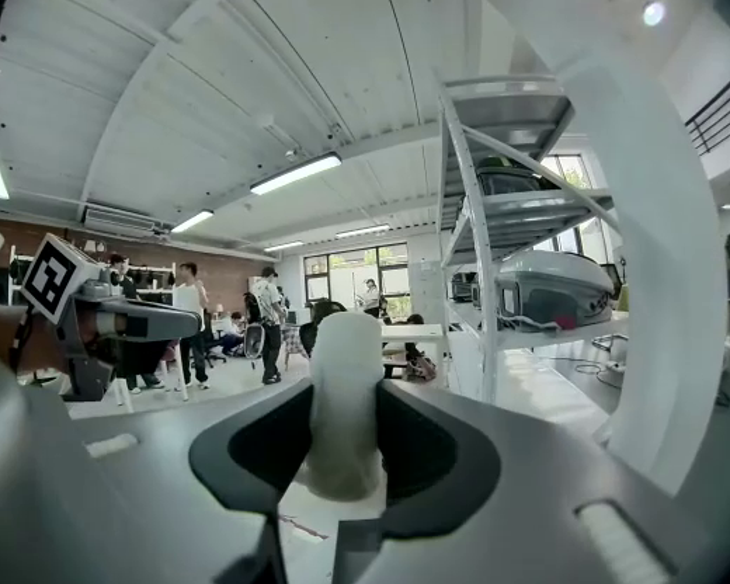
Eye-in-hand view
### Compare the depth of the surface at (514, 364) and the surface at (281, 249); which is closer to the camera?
surface at (514, 364)

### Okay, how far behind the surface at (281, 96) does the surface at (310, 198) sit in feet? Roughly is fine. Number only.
7

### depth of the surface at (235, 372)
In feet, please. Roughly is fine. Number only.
10

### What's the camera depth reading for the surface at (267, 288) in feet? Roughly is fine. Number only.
8

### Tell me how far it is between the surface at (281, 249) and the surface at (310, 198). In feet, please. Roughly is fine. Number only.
6

